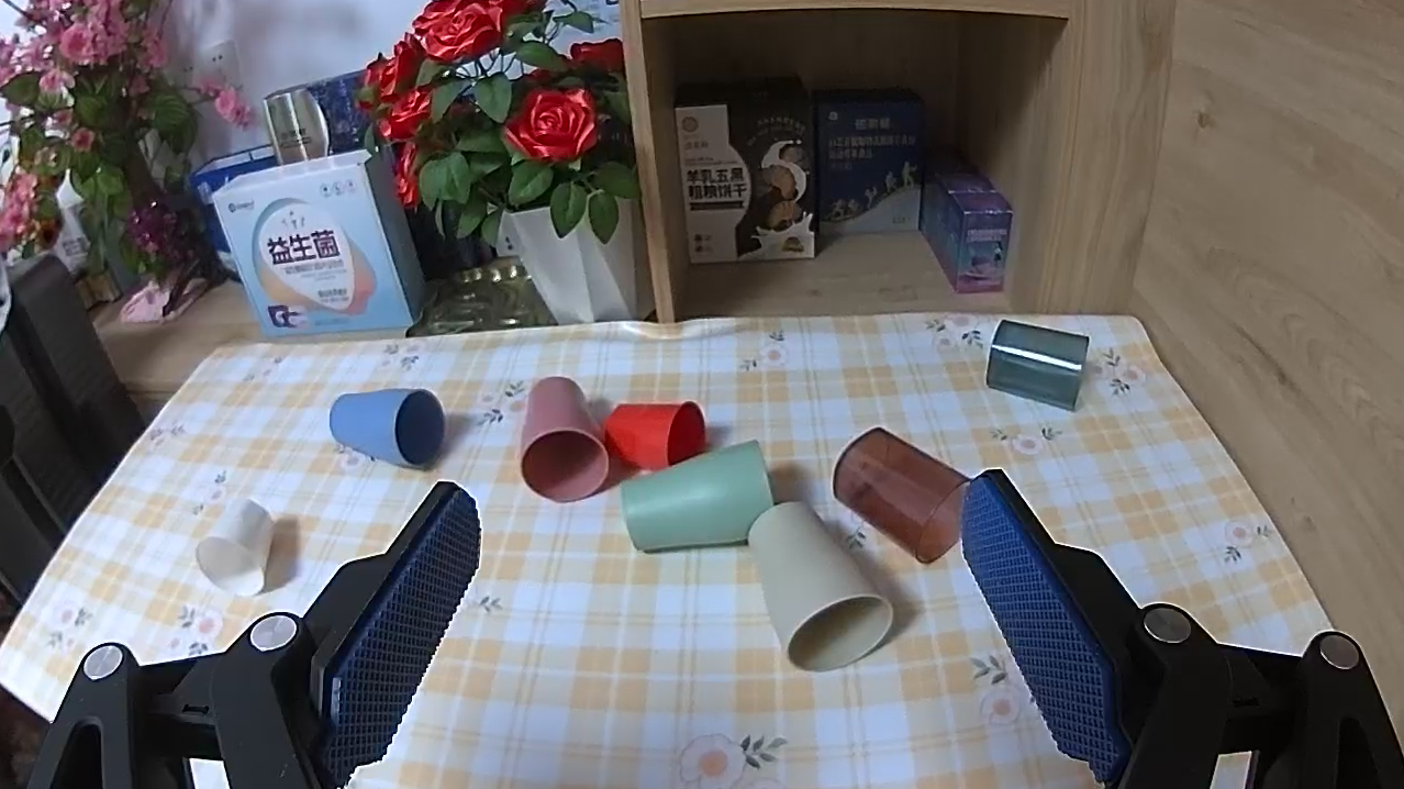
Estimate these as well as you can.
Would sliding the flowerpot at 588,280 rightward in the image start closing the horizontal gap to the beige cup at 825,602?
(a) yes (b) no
(a) yes
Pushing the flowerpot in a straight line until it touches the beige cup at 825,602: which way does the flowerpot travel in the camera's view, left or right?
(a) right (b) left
(a) right
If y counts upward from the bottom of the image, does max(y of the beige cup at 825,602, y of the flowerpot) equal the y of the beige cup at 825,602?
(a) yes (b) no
(b) no
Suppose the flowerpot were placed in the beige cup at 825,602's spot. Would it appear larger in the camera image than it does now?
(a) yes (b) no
(a) yes
